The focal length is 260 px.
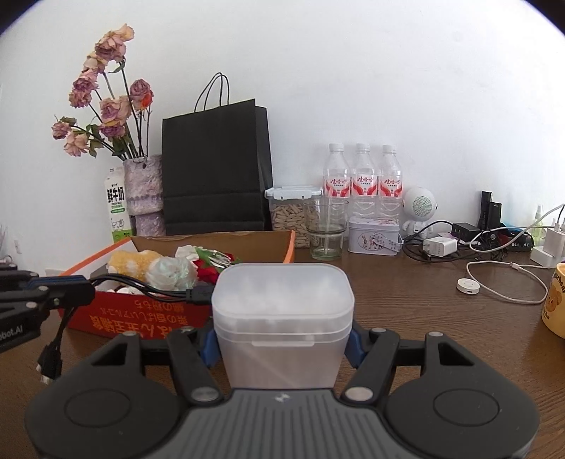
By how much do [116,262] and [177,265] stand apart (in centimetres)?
13.0

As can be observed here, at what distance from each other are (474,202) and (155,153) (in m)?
0.91

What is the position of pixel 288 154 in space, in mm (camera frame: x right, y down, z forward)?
(13, -249, 615)

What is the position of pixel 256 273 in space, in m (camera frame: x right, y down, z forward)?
(-0.011, 0.008, 0.113)

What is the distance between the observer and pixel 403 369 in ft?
0.68

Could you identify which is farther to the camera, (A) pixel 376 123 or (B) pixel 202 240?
(A) pixel 376 123

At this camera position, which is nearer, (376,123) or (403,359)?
(403,359)

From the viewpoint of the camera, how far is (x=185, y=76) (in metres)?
0.58

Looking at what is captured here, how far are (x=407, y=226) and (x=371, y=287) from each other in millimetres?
276

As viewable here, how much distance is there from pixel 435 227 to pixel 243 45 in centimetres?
68.9

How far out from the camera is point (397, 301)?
335 millimetres

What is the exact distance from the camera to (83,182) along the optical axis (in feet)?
2.47

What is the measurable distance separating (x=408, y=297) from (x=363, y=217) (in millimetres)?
250

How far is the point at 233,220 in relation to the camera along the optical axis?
0.57 meters

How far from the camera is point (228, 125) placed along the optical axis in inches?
19.94

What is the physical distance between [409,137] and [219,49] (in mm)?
556

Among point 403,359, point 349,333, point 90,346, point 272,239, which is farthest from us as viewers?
point 272,239

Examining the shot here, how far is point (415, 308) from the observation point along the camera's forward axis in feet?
1.03

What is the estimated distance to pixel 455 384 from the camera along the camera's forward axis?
0.168 ft

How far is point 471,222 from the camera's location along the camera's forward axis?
57.9 cm

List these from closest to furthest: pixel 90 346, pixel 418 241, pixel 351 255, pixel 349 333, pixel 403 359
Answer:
pixel 403 359 < pixel 349 333 < pixel 90 346 < pixel 351 255 < pixel 418 241

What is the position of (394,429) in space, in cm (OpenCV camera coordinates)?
(2.3, 3.6, 4.2)

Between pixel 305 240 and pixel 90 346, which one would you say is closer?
pixel 90 346
